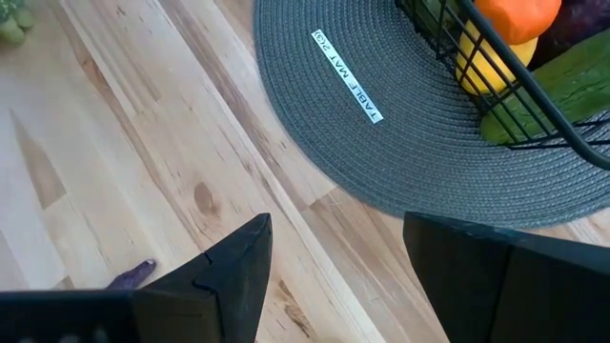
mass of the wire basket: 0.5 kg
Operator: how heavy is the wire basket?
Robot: 0.5 kg
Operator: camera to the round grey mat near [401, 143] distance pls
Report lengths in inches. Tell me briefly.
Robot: It's 10.0 inches away.
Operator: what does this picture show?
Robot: a gripper's two dark fingers are over a wooden surface with a round grey mat and a black wire basket of colorful produce on it.
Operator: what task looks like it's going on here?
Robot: probably sorting produce into a basket
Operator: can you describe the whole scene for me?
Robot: it's a view looking down at a light wooden surface, with two black gripper fingers along the bottom edge. a round woven grey mat with a small white label sits at the top, and a black wire basket holding orange, yellow, green and dark purple produce rests on it. there's also a small purple item at the lower left and something green and bumpy in the top left corner.
